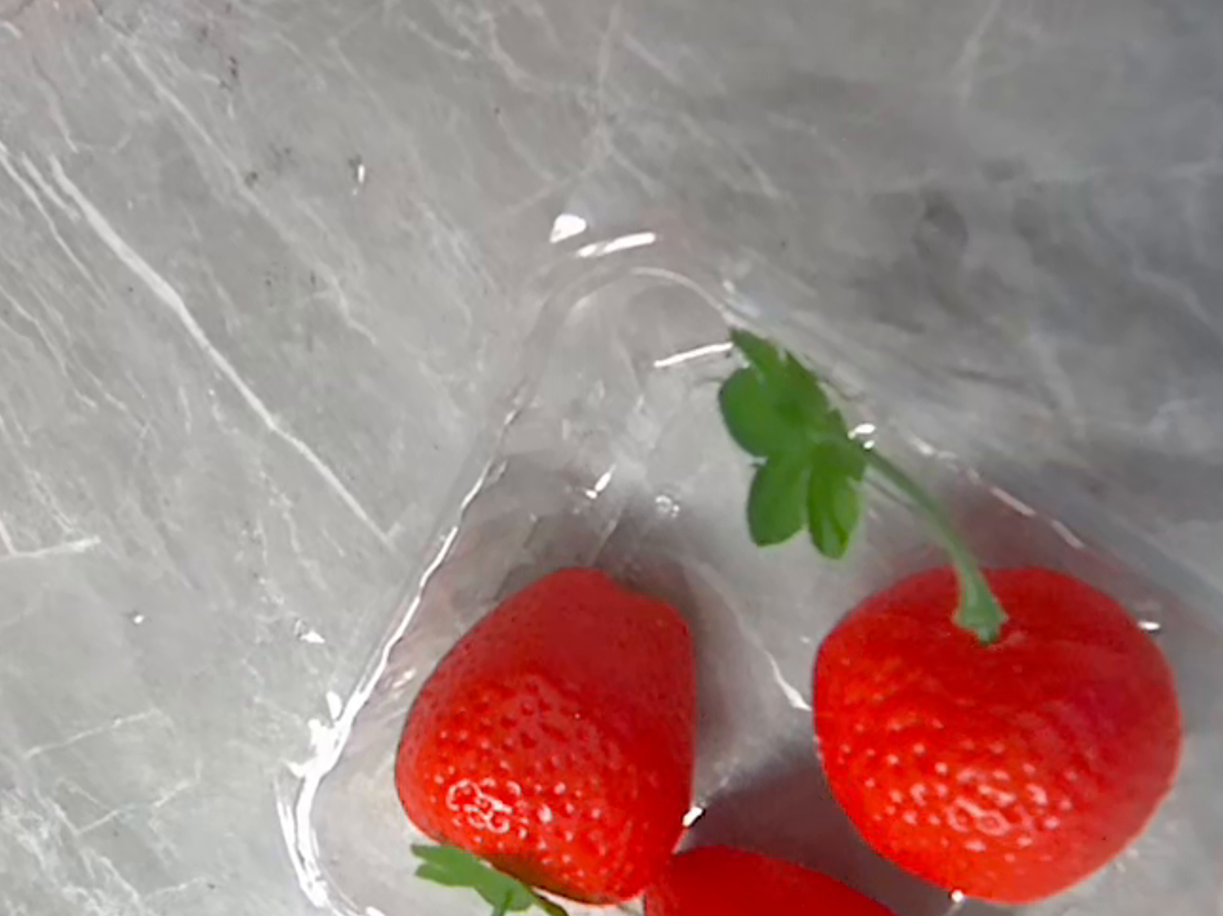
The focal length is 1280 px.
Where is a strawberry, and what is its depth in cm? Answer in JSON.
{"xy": [552, 723], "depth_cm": 16.7}
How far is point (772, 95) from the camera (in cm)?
16.7
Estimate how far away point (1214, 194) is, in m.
0.149
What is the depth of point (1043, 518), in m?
0.164
